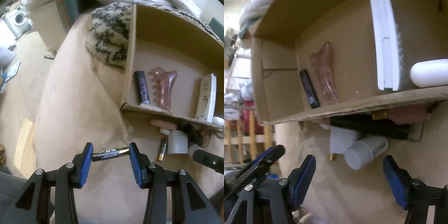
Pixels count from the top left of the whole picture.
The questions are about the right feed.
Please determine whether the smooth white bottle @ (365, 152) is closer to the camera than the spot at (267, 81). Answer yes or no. yes
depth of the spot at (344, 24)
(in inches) Estimated at 6.5 in.
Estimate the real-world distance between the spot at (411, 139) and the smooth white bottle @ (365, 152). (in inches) They're about 2.1 in apart.
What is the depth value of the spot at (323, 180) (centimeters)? The camera is 19.5 cm from the spot at (323, 180).
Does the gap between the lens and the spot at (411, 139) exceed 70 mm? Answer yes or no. yes
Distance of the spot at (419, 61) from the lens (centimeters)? Estimated at 10.9 cm.
